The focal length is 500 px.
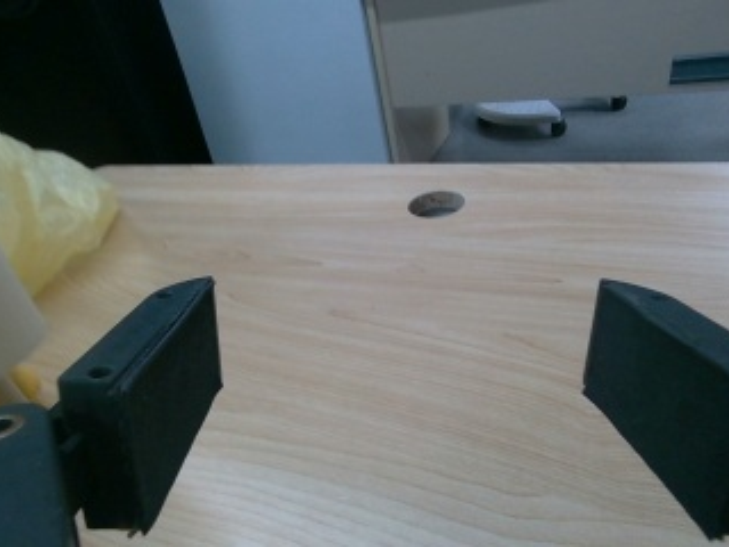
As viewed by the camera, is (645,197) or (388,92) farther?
(388,92)

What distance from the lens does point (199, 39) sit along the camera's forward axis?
1.71m

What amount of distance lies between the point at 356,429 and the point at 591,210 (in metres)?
0.26

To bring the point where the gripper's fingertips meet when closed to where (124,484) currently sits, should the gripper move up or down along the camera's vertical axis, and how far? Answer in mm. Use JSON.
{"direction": "down", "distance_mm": 22}

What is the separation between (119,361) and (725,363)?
8.4 centimetres

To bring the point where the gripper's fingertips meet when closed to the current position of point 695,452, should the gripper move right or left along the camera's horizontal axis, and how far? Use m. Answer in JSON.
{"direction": "right", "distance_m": 0.042}

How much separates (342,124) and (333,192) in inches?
49.88

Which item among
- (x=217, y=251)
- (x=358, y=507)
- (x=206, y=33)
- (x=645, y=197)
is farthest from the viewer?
(x=206, y=33)

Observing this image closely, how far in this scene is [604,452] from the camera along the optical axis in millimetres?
220

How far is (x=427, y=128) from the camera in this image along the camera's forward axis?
1908 millimetres

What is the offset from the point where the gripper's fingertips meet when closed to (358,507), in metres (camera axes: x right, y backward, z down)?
(-0.010, -0.108, 0.098)

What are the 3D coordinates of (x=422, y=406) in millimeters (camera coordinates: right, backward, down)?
(30, -259, 70)

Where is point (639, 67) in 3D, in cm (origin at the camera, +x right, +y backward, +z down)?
(69.6, -125.5, -52.3)

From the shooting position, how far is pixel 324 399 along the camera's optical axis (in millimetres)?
276

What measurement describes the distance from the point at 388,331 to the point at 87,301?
0.27m

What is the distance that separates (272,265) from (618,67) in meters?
1.25

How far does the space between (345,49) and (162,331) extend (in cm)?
160.7

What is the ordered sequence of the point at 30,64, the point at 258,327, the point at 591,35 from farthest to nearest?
the point at 30,64
the point at 591,35
the point at 258,327

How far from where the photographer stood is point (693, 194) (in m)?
0.37

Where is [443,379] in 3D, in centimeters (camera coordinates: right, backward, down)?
(4.3, -27.2, 5.8)

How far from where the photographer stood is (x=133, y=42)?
4.842 ft

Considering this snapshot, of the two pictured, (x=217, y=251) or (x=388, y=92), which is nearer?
(x=217, y=251)

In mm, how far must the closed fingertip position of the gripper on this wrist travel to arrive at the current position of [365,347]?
196

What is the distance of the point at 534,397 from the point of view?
0.25m

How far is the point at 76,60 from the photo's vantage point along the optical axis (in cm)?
149.0

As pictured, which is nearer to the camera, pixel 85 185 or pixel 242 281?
pixel 242 281

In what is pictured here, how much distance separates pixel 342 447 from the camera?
24.8 cm
